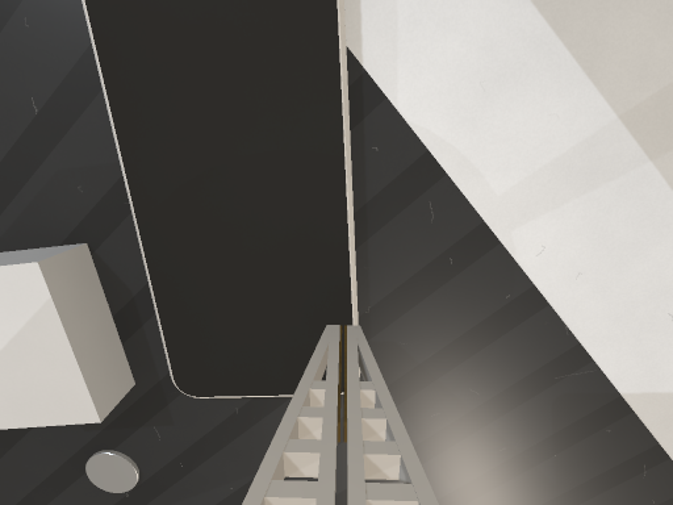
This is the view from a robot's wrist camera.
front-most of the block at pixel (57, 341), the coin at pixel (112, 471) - the block
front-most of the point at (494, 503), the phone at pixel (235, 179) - the phone at pixel (235, 179)
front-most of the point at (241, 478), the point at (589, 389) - the point at (589, 389)
